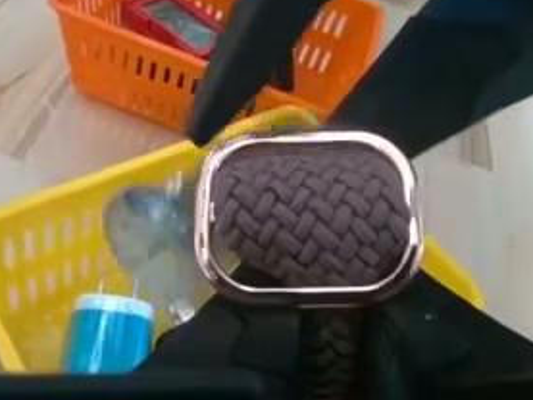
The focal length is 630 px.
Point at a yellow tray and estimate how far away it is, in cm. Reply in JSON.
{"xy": [31, 258], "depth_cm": 21.8}
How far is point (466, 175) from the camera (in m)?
0.365
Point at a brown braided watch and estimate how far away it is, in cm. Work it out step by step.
Position in the image: (304, 193)
Endpoints: (247, 301), (413, 176)
Apparent span = sqrt((413 - 247)**2 + (301 - 176)**2) = 208 px
True span ~ 2.7 cm
Distance = focal length * true span / apparent span = 630 * 2.7 / 208 = 8.2 cm
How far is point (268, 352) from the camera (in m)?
0.061
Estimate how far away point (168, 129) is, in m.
0.325
